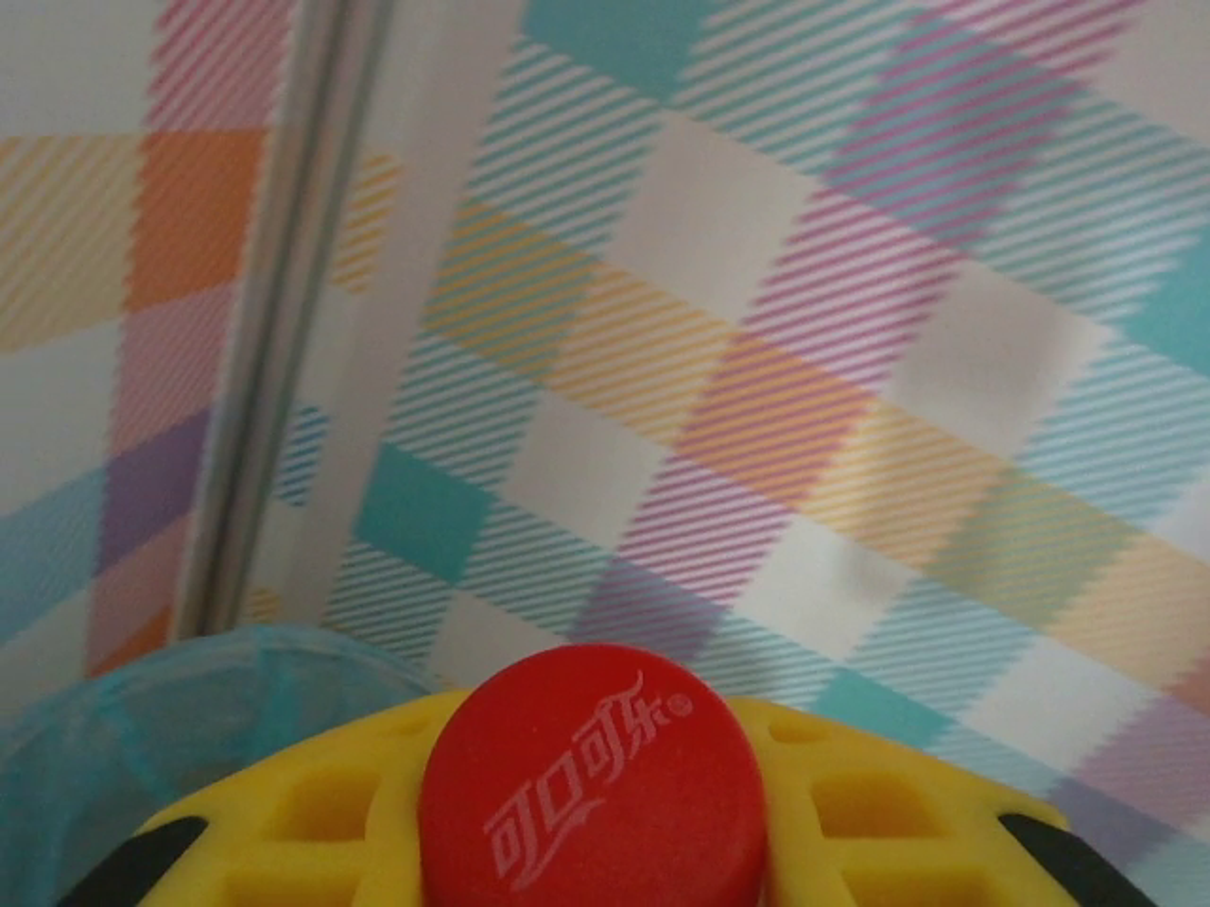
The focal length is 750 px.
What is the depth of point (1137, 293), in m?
0.38
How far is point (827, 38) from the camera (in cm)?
35.6
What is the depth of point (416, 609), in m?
0.56
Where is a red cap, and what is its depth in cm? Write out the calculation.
Position in the image: (594, 775)
Edges: (424, 775), (759, 775)
Size in pixels = 759 - 424 = 335 px
Physical size ≈ 2.9 cm
Depth = focal length * physical size / size in pixels = 750 * 2.9 / 335 = 6.5 cm
